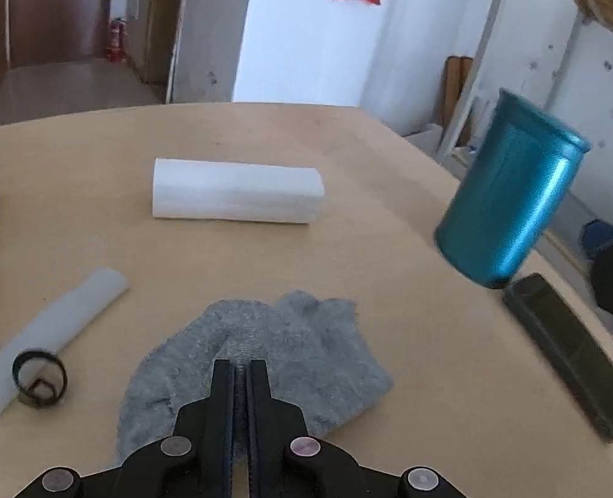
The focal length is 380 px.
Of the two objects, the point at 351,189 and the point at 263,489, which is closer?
the point at 263,489

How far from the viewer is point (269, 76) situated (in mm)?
1539

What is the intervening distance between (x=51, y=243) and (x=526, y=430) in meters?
0.32

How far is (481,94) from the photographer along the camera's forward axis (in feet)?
4.80

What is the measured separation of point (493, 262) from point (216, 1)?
1748mm

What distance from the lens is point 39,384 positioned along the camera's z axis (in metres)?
0.13

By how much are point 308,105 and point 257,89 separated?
116.5 centimetres

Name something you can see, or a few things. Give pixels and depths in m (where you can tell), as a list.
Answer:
- black ring [41, 378]
- teal canister [511, 196]: 0.251 m
- white foam block [239, 199]: 0.245 m
- thin foam tube [62, 325]: 0.154 m
- grey sock [297, 350]
- wooden table [474, 456]: 0.170 m

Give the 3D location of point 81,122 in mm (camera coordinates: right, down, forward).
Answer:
(-228, -138, 333)

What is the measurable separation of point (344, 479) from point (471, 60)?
8.549 ft

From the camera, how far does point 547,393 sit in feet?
0.72

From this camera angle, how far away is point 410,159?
1.525 ft

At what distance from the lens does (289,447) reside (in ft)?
0.25

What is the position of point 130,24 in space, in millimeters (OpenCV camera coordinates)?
(-1492, -2104, 2768)

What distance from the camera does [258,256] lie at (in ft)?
0.80

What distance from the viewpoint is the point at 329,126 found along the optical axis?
47.3 cm

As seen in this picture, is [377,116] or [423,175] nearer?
[423,175]

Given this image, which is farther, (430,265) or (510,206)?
(430,265)
